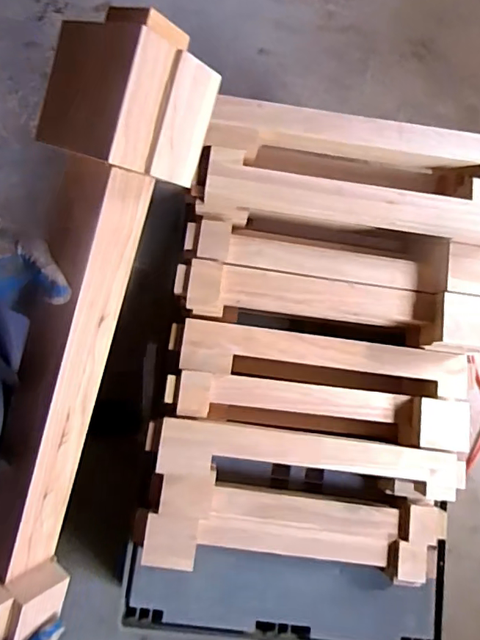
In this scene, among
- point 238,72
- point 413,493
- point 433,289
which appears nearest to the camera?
point 433,289

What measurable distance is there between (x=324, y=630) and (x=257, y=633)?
15.9 cm

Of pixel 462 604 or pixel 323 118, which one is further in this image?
pixel 462 604

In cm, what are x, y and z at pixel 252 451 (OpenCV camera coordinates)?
(2.7, 28.0, 106.8)

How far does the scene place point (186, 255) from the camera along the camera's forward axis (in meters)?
1.039

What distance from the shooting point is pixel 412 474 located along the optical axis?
108.7 cm

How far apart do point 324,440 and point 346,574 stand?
0.362m

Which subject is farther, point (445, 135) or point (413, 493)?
point (413, 493)

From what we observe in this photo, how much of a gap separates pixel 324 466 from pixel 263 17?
145.1 cm

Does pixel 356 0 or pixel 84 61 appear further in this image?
pixel 356 0

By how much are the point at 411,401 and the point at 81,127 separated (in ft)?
3.218

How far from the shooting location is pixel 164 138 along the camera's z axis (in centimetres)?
42.0

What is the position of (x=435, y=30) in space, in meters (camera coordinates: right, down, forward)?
(0.673, -0.998, 1.570)

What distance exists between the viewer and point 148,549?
1.099 meters

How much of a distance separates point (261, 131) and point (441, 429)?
0.775 m

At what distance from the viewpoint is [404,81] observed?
158.3 centimetres

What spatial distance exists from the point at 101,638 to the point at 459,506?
1010mm

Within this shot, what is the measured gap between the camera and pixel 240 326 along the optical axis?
1.108 metres

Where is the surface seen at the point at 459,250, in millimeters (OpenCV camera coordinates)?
(477, -154, 1044)

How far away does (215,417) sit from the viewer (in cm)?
115.4

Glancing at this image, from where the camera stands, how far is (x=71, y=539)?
4.170 ft

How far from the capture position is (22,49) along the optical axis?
149.4 centimetres

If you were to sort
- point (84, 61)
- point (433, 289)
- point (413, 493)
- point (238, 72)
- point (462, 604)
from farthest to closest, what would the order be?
point (238, 72), point (462, 604), point (413, 493), point (433, 289), point (84, 61)
